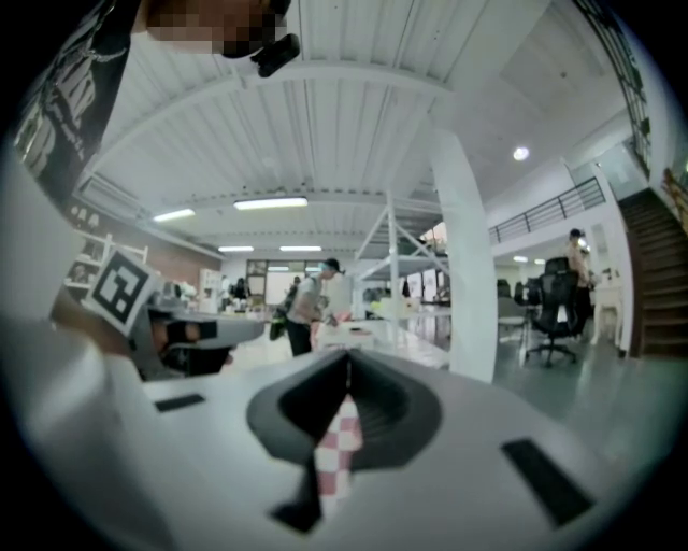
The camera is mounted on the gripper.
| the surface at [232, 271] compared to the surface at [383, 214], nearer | surface at [383, 214] |
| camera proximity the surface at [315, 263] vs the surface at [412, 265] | surface at [412, 265] |
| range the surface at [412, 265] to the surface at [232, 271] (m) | 5.79 |
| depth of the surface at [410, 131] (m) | 1.41 |
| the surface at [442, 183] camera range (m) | 1.14 |
